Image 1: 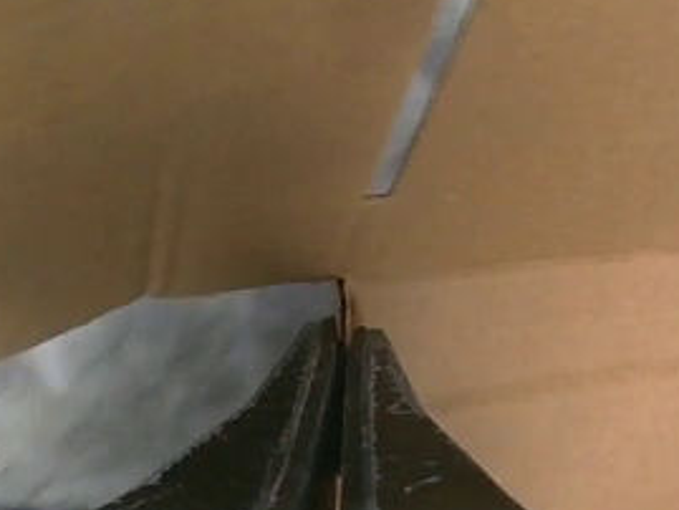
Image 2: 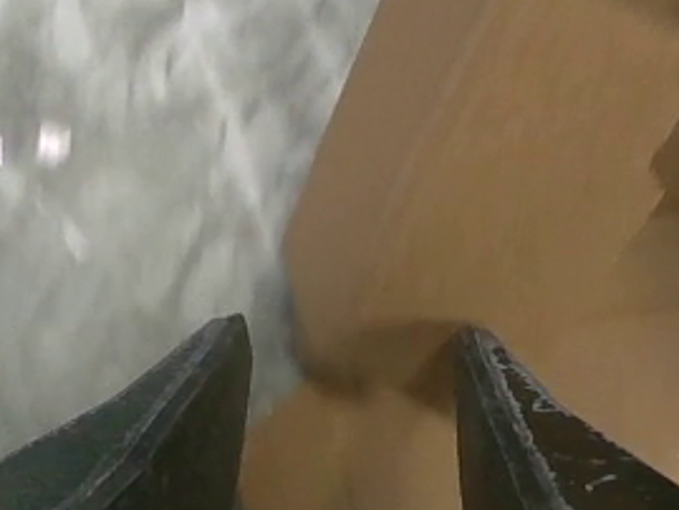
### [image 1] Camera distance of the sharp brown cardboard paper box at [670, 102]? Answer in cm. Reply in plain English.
Its depth is about 13.1 centimeters.

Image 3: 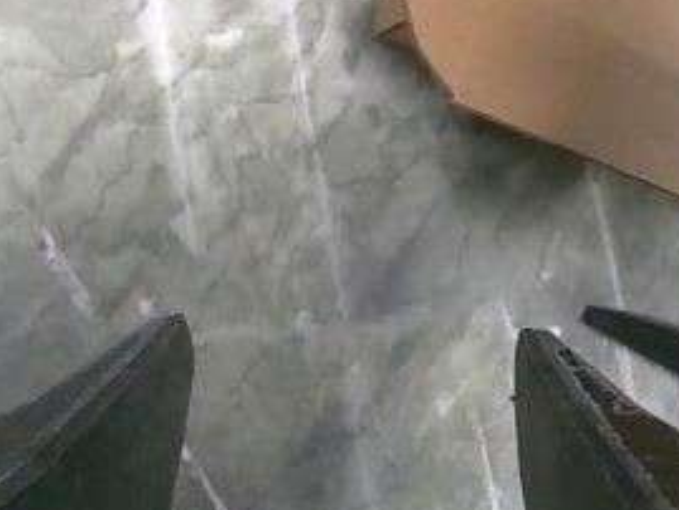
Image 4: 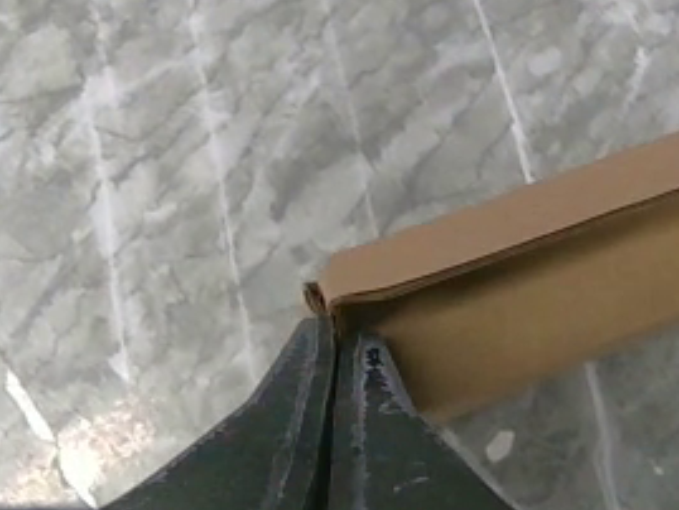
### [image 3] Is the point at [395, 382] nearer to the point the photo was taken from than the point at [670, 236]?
yes

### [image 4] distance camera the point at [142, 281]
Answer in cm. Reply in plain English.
Roughly 23.8 centimeters from the viewpoint.

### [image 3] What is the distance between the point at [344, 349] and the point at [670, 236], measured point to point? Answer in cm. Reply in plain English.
10.5 centimeters

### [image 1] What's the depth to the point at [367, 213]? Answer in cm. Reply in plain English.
Looks like 13.8 centimeters.

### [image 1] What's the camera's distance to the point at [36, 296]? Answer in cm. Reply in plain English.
Roughly 12.4 centimeters from the viewpoint.

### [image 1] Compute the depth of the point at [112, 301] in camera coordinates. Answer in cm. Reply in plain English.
Close to 13.7 centimeters.

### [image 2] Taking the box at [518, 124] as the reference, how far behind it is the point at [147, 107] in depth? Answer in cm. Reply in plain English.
The point at [147, 107] is farther by 5.4 centimeters.

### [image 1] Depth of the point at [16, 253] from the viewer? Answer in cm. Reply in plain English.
11.4 centimeters from the camera.

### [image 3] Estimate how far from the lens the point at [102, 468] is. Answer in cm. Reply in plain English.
That's 10.9 centimeters.

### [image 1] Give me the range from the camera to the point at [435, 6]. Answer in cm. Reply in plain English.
It's 10.5 centimeters away.

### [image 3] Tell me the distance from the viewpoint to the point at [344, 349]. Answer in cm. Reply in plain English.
19.2 centimeters, roughly.

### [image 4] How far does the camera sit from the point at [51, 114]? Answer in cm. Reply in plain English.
It's about 24.7 centimeters away.

